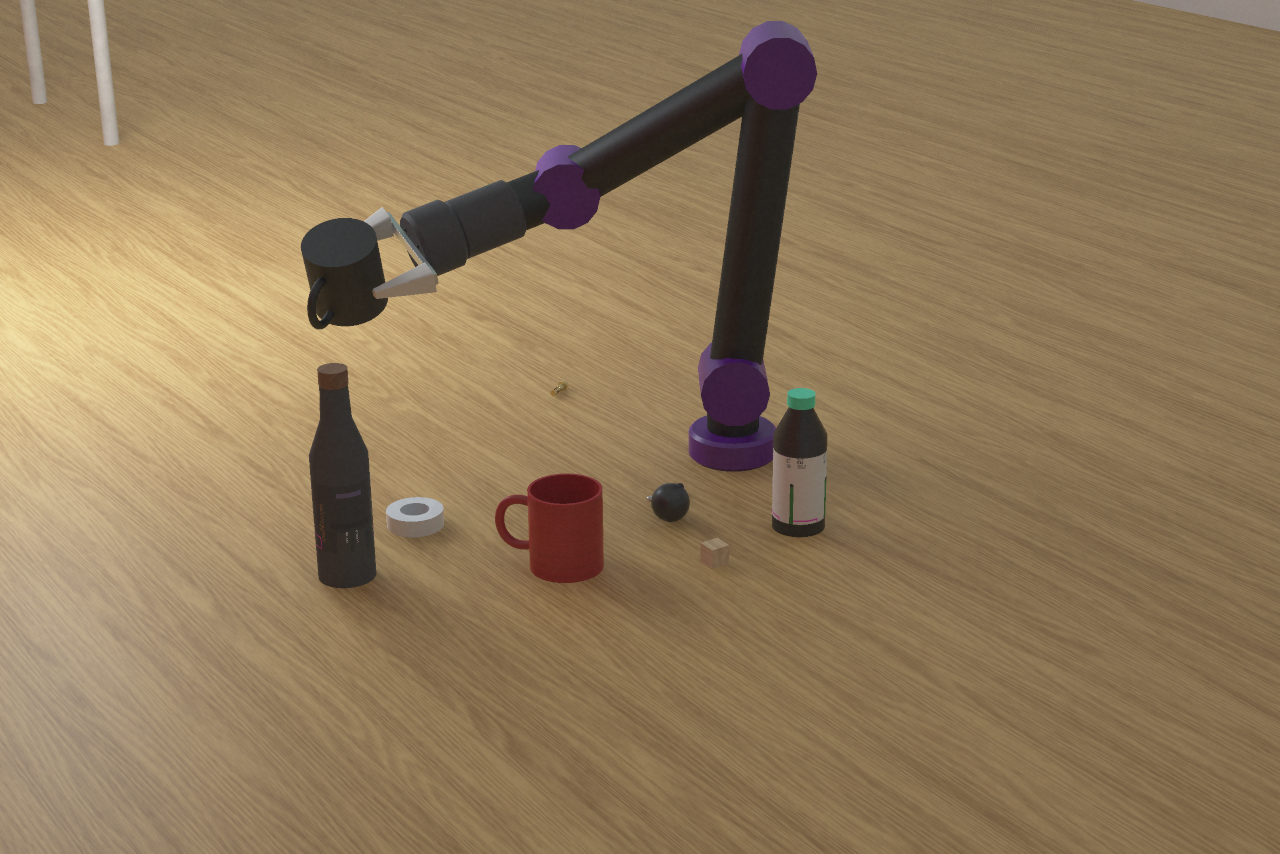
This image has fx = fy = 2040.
In the actual world, the mug @ column 560, row 527 is how far from the bottle @ column 799, row 468, in metres? Digits only.
0.27
What's nearer the camera in this picture, the point at column 371, row 443 or the mug @ column 560, row 527?
mug @ column 560, row 527
How far is the point at column 96, row 733 from where the picture was taken, in metres? Digits only.
1.84
